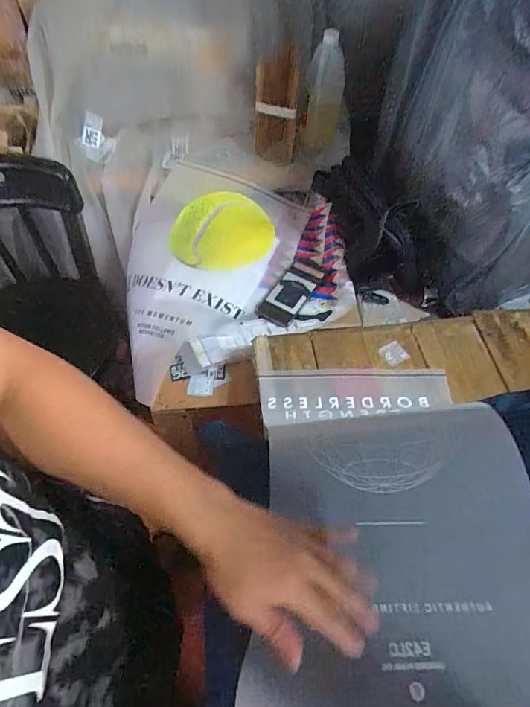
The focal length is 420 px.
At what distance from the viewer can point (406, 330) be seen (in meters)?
0.779

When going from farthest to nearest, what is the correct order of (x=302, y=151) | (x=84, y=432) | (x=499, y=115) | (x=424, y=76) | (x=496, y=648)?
1. (x=302, y=151)
2. (x=424, y=76)
3. (x=499, y=115)
4. (x=496, y=648)
5. (x=84, y=432)

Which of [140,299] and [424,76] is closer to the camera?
[424,76]

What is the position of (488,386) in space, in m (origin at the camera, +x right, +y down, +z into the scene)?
(0.379, 0.056, 0.713)

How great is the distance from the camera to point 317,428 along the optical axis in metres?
0.530

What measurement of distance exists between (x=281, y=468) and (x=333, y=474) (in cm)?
6.0

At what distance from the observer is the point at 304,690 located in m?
0.342

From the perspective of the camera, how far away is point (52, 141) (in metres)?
1.029

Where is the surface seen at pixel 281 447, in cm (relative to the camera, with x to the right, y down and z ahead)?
(2.0, 11.3, 50.6)

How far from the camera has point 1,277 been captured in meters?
1.132

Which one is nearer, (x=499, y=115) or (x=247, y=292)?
(x=499, y=115)

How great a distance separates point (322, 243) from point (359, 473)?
2.088 ft

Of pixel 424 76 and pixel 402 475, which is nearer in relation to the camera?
pixel 402 475

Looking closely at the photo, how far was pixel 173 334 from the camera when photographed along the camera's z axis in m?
0.853

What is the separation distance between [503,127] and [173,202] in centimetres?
73.4

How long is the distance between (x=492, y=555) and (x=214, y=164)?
923mm

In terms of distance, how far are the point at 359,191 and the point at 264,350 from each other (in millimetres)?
417

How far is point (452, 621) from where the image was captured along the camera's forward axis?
406 millimetres

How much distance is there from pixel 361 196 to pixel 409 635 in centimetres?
77.4

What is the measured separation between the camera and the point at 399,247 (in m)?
0.837

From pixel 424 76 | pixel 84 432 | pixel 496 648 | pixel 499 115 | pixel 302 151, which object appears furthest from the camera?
pixel 302 151

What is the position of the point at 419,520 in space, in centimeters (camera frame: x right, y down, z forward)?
(16.6, 17.9, 45.2)

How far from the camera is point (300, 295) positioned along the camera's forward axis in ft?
2.982
